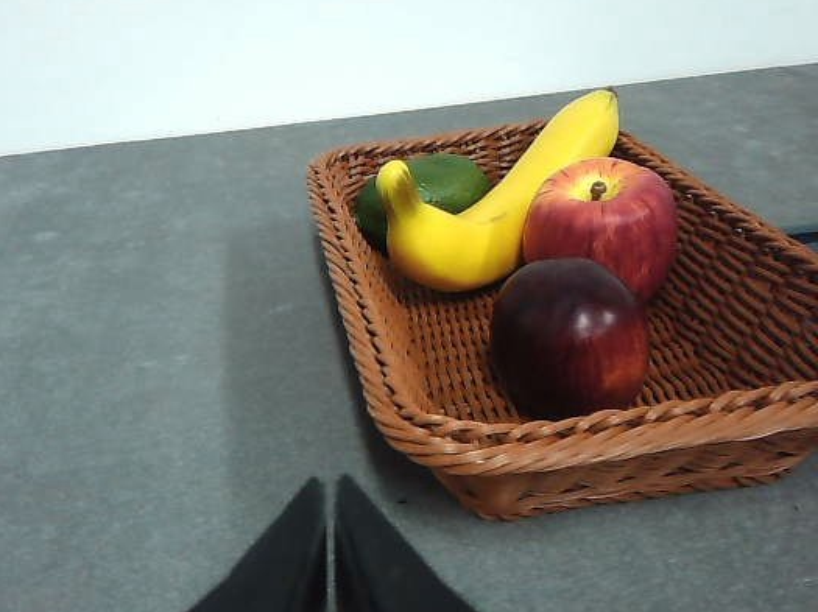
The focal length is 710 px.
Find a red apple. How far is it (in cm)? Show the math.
Pixel: (605, 211)
Edge pixels: (535, 197), (675, 244)
Span in pixels = sqrt((675 - 535)^2 + (244 - 197)^2) = 148 px
Actual span: about 6.6 cm
Depth = focal length * actual span / span in pixels = 710 * 6.6 / 148 = 31.7 cm
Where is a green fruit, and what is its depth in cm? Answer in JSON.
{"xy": [452, 182], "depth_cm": 40.5}
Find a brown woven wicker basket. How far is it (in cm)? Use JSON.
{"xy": [722, 416], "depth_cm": 21.4}
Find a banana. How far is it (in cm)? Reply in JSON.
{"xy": [466, 249], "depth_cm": 35.0}
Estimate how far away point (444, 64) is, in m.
0.689
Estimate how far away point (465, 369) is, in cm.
33.0
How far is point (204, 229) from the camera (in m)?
0.505
